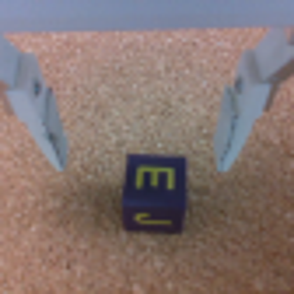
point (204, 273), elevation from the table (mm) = 0
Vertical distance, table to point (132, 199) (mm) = 34
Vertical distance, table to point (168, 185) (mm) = 35
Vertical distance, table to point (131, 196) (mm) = 35
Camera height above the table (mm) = 214
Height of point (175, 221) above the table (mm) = 19
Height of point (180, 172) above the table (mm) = 36
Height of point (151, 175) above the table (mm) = 36
